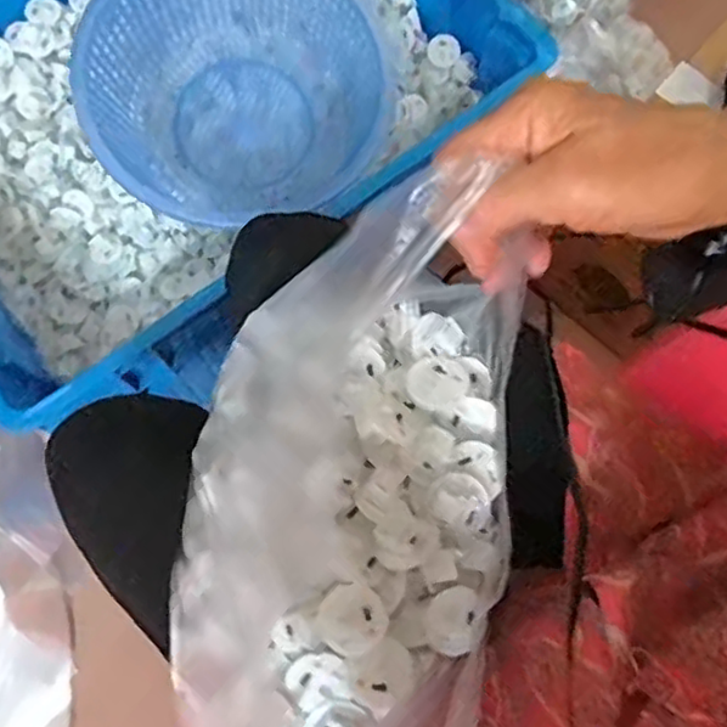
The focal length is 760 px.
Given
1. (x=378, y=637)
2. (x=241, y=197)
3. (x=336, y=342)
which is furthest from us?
(x=241, y=197)

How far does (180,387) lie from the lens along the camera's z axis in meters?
0.706

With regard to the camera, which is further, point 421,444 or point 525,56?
point 525,56

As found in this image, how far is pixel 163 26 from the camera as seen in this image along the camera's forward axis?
73.6 cm

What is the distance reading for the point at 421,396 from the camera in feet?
1.327

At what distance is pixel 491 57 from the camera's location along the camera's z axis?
0.721 meters

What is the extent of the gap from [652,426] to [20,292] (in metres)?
0.590

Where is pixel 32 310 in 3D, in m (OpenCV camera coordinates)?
(-0.320, -0.051, 0.734)

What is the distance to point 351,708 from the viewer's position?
36.8 centimetres

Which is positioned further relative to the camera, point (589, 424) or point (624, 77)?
point (624, 77)

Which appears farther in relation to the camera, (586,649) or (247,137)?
(247,137)

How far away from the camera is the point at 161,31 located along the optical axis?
73.8 cm

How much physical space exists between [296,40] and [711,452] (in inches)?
21.89

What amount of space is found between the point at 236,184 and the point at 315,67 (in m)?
0.144

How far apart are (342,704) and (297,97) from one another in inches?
23.36

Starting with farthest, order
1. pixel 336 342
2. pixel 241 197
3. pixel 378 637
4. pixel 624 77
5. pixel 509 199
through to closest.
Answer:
1. pixel 624 77
2. pixel 241 197
3. pixel 336 342
4. pixel 378 637
5. pixel 509 199

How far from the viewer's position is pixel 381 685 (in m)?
0.356

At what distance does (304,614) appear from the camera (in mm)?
373

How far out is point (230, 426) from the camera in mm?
417

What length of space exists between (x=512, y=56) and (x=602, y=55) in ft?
0.827

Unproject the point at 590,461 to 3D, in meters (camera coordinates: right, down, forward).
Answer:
(0.134, 0.058, 0.450)

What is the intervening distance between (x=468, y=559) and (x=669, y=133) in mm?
230

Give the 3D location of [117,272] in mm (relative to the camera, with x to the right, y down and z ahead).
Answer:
(-249, -91, 767)
